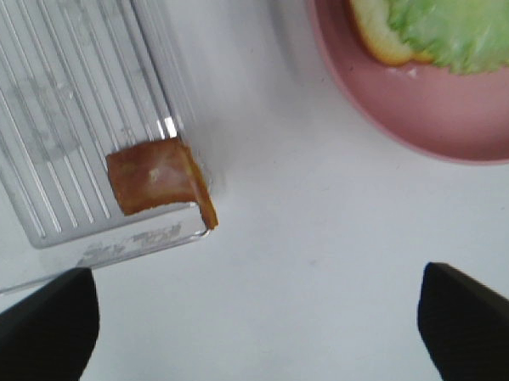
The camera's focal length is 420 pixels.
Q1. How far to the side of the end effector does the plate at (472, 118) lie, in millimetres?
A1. right 137

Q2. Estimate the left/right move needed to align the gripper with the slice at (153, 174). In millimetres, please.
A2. left 64

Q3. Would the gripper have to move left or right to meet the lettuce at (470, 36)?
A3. right

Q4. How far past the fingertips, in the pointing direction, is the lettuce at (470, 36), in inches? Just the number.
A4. 5.8

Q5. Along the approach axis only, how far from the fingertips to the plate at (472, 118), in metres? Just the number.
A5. 0.160

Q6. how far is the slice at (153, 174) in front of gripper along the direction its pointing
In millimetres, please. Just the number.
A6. 151

